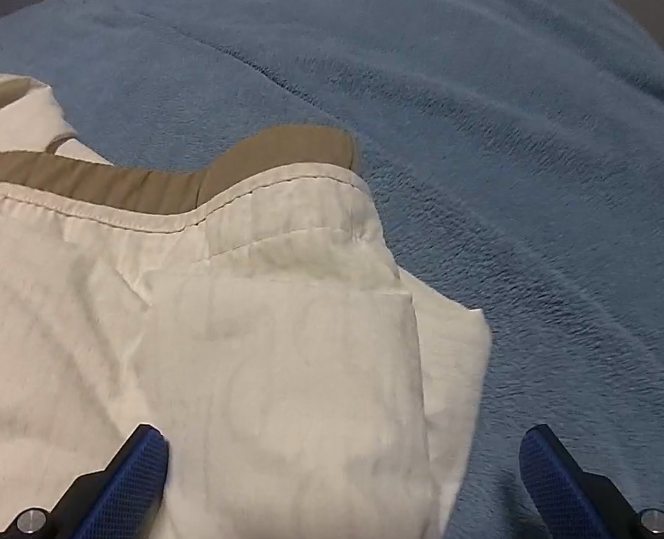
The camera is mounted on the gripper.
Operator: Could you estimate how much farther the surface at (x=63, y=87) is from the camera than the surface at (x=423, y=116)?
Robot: about 9.0 centimeters
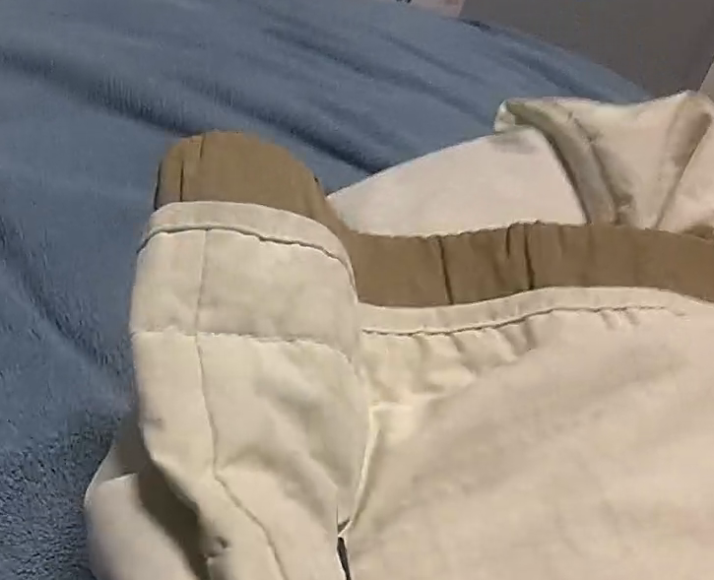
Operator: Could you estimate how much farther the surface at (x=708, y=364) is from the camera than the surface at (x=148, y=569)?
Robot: about 8.8 centimeters
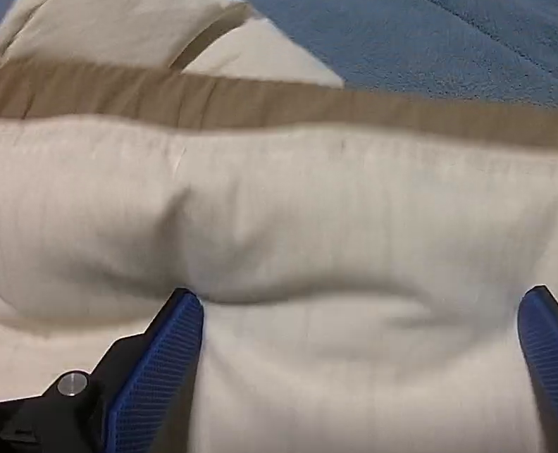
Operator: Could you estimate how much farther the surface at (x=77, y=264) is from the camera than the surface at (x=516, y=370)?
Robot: about 2.1 centimeters
